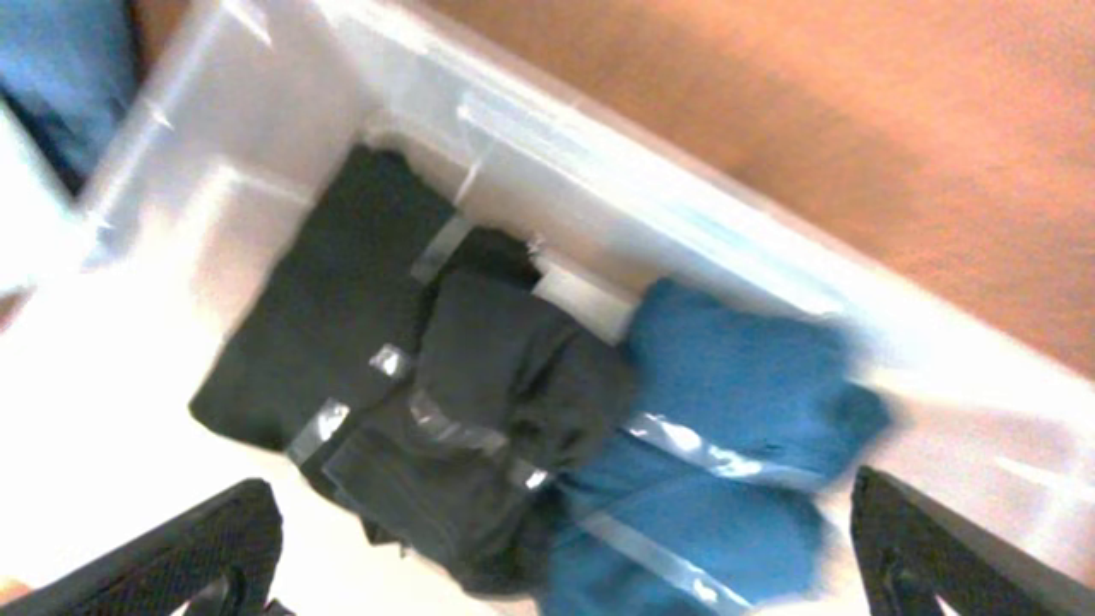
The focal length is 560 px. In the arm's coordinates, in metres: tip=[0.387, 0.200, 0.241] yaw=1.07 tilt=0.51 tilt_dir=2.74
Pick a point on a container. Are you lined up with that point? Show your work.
Container: at (291, 79)
Where the gripper would land: (565, 405)
Offset right in the picture ≈ -0.140 m
Offset up in the picture ≈ 0.165 m
Picture right, in the arm's axes = (cos(yaw), sin(yaw)) = (cos(1.07), sin(1.07)) = (0.480, 0.877)
Picture up, in the arm's axes = (-sin(yaw), cos(yaw)) = (-0.877, 0.480)
Move = offset right × picture right + offset up × picture up = -0.140 × (0.480, 0.877) + 0.165 × (-0.877, 0.480) = (-0.212, -0.044) m
Target = tip + move = (0.387, 0.200) + (-0.212, -0.044) = (0.175, 0.156) m
Distance to move = √((-0.212)² + (-0.044)²) = 0.217 m
Lined up (within 0.02 m)? 0.217 ≥ 0.02, so no
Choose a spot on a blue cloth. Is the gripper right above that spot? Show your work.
Blue cloth: at (743, 373)
Where the gripper would land: (565, 405)
Offset right in the picture ≈ 0.082 m
Offset up in the picture ≈ 0.016 m
Picture right, in the arm's axes = (cos(yaw), sin(yaw)) = (cos(1.07), sin(1.07)) = (0.480, 0.877)
Picture up, in the arm's axes = (-sin(yaw), cos(yaw)) = (-0.877, 0.480)
Move = offset right × picture right + offset up × picture up = 0.082 × (0.480, 0.877) + 0.016 × (-0.877, 0.480) = (0.025, 0.080) m
Target = tip + move = (0.387, 0.200) + (0.025, 0.080) = (0.412, 0.280) m
Distance to move = √(0.025² + 0.080²) = 0.084 m
Lined up (within 0.02 m)? 0.084 ≥ 0.02, so no
